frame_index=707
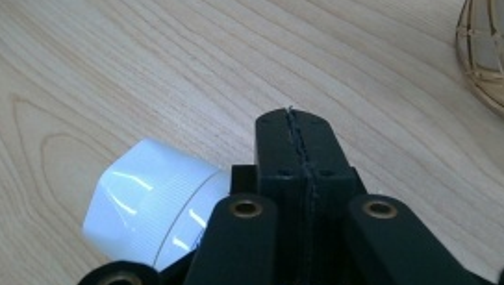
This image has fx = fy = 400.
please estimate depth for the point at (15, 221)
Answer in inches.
around 5.9 in
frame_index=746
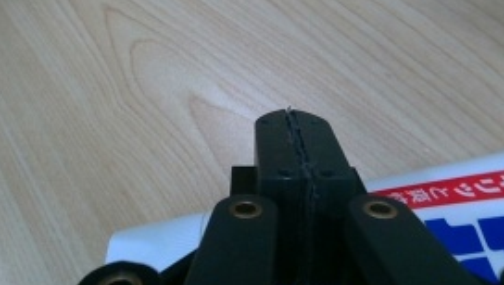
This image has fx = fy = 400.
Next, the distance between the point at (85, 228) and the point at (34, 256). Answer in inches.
around 0.8 in
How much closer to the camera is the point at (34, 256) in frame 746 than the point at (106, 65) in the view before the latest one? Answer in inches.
1.3 in
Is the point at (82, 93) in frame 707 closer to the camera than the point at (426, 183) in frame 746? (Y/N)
N
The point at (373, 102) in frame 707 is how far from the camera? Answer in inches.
around 5.9 in
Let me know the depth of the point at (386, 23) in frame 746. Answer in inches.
around 6.3 in
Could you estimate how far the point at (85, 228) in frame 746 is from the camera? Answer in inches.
around 5.7 in
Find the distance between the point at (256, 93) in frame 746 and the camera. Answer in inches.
around 6.2 in
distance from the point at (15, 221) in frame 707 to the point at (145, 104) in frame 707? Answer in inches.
around 2.5 in
